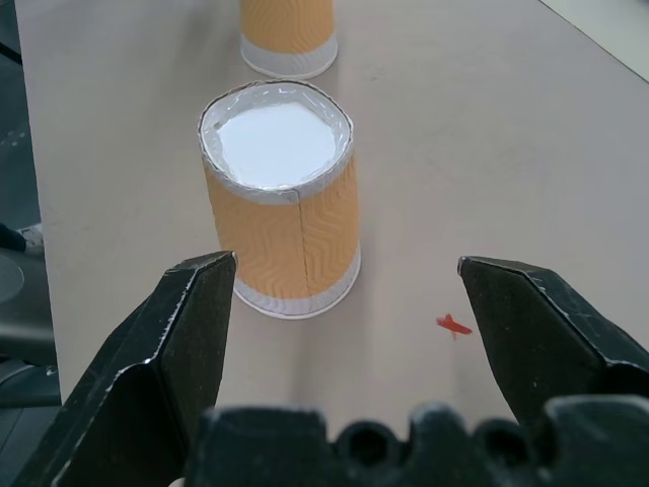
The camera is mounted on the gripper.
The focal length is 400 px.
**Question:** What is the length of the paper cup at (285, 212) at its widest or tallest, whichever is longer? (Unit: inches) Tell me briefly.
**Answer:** At full length, the paper cup at (285, 212) measures close to 4.1 in.

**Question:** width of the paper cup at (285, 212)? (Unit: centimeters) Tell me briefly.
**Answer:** The estimated width of the paper cup at (285, 212) is 5.6 cm.

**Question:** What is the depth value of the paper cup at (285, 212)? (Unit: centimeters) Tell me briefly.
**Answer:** From where the picture was taken, the paper cup at (285, 212) is about 14.1 cm away.

